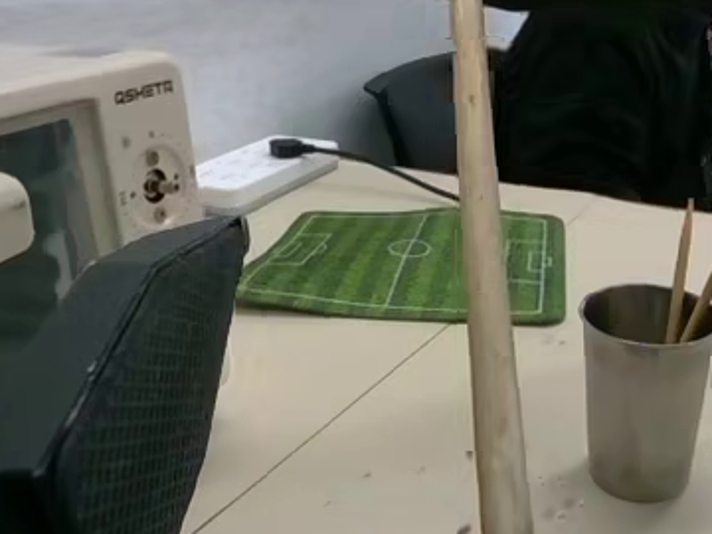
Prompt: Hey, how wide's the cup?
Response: 53mm.

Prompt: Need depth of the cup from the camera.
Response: 330mm.

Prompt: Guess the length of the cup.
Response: 99mm.

